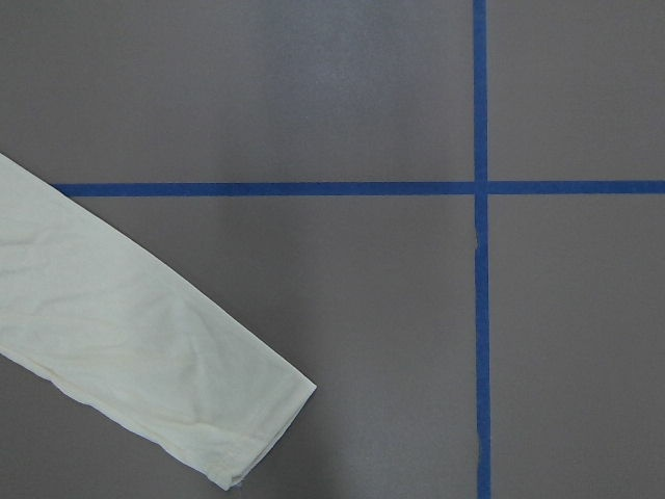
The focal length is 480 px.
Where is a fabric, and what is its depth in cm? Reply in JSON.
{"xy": [100, 319], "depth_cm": 35.8}
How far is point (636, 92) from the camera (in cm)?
35.8
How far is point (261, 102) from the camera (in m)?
0.363
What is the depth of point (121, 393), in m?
0.355
